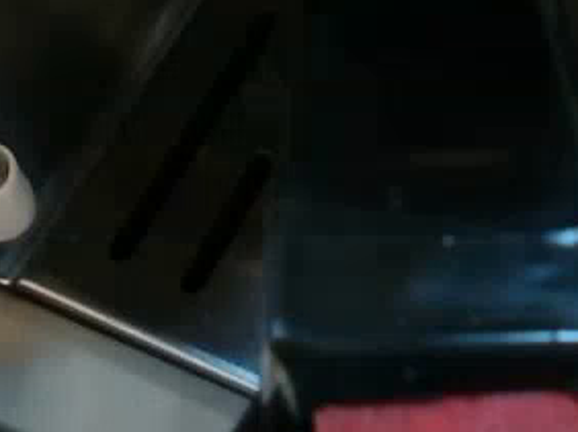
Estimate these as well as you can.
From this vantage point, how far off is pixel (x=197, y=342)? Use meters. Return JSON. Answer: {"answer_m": 0.236}
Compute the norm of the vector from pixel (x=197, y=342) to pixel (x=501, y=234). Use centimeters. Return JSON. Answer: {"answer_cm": 15.7}
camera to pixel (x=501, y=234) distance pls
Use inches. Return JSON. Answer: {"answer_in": 3.3}
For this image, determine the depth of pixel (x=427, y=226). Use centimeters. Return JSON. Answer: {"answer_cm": 8.4}
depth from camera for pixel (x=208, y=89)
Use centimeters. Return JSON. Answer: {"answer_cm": 26.2}
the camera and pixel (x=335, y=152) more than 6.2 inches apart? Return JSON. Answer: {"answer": false}
